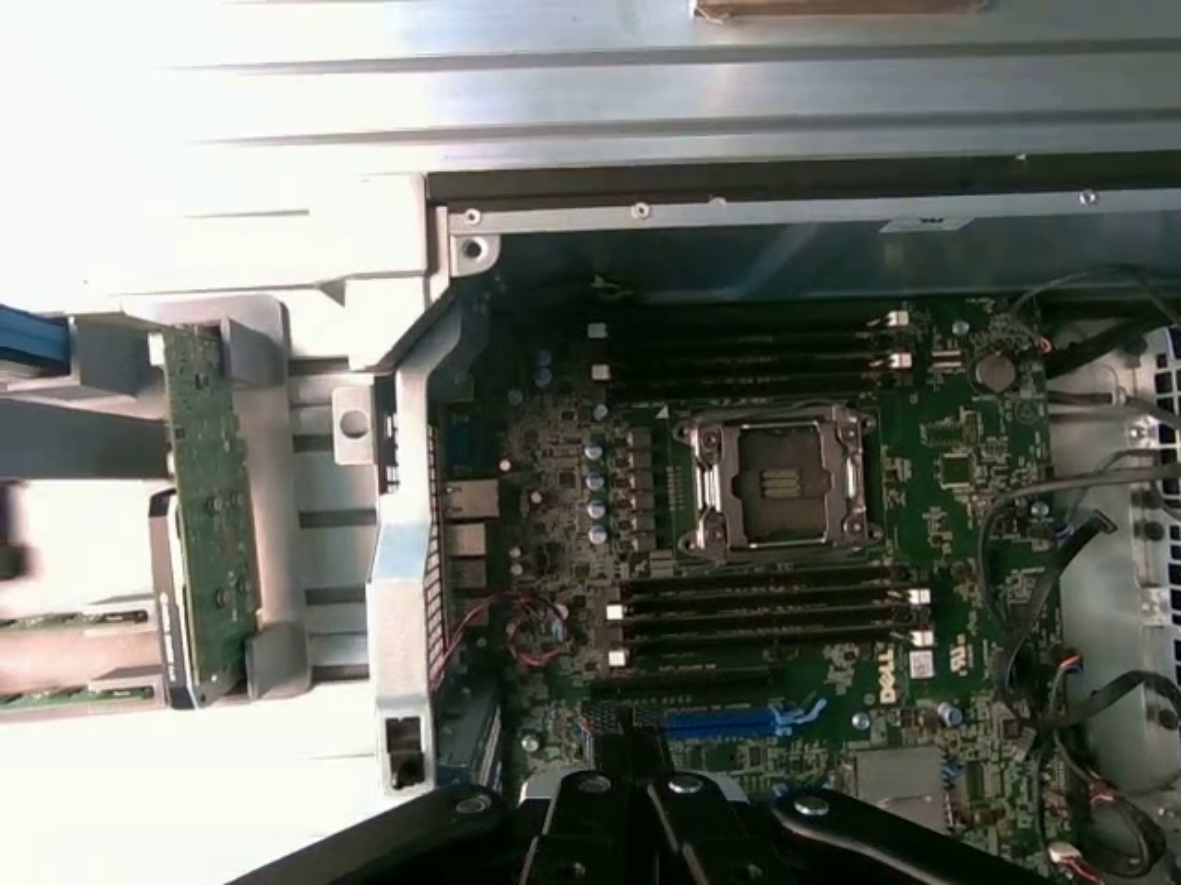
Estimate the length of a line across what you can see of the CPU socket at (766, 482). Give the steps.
Real size ≈ 8.3 cm
Edges: (696, 485), (862, 479)
Size in the image = √((862 − 696)² + (485 − 479)²) = 166 px
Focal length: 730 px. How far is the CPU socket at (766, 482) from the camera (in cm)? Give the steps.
Distance from the camera = focal length × real size / size in the image = 730 × 8.3 / 166 = 36.5 cm
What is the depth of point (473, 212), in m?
0.213
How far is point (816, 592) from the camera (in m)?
0.358
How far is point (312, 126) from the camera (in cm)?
38.4
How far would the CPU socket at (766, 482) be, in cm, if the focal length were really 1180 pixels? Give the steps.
Distance from the camera = focal length × real size / size in the image = 1180 × 8.3 / 166 = 59.0 cm
